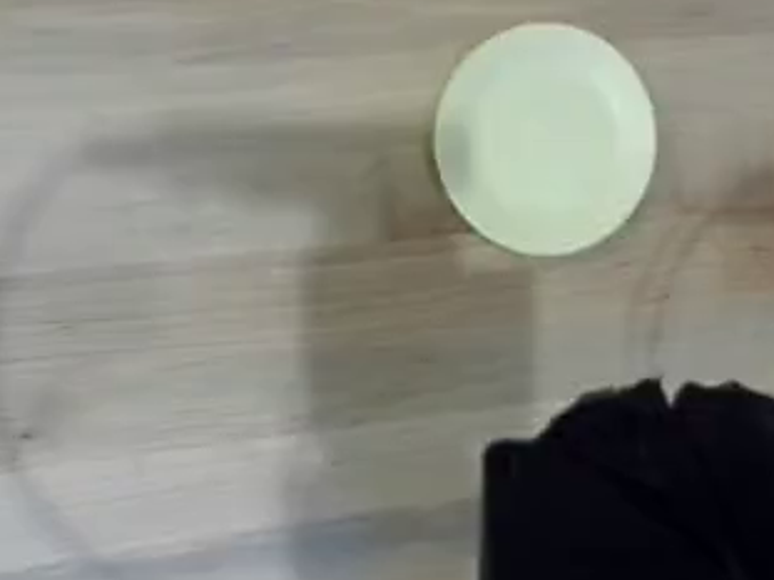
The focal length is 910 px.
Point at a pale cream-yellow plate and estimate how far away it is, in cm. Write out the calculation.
Position in the image: (546, 143)
Opposite edges: (545, 26), (545, 255)
Apparent size = 255 - 26 = 229 px
Actual size ~ 11.3 cm
Depth = focal length * actual size / apparent size = 910 * 11.3 / 229 = 44.9 cm
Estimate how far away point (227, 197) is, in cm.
43.4
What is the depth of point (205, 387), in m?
0.442
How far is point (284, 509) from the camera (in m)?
0.456
